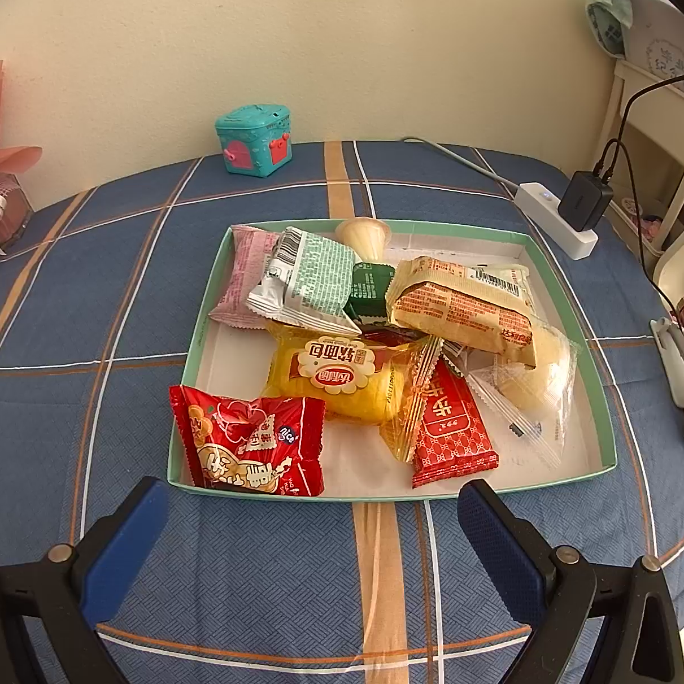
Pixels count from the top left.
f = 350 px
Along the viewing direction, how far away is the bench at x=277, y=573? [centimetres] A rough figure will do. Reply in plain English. From where the picture was taken, the bench at x=277, y=573 is about 18 centimetres away.
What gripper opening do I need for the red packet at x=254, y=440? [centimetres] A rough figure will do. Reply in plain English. The true width of the red packet at x=254, y=440 is 5 centimetres.
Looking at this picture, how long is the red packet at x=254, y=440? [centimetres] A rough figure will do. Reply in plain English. In real life, the red packet at x=254, y=440 is about 8 centimetres long.
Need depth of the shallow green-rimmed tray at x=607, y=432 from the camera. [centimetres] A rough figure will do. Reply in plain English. Seen from the camera, the shallow green-rimmed tray at x=607, y=432 lies at a depth of 17 centimetres.
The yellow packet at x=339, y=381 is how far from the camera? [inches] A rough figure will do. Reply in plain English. From the lens, the yellow packet at x=339, y=381 is about 7 inches away.
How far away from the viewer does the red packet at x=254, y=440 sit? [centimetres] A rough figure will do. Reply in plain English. In camera coordinates, the red packet at x=254, y=440 has a depth of 17 centimetres.
